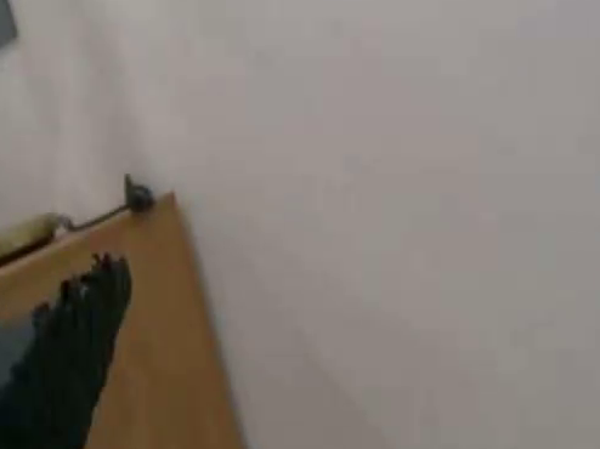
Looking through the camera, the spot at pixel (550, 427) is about 72.5 centimetres away.
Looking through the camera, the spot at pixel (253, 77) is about 81.0 centimetres away.
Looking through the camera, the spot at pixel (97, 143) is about 93.6 centimetres away.
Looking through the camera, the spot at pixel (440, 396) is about 77.8 centimetres away.
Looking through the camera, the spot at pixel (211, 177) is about 86.2 centimetres away.
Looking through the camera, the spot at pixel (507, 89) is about 68.2 centimetres away.
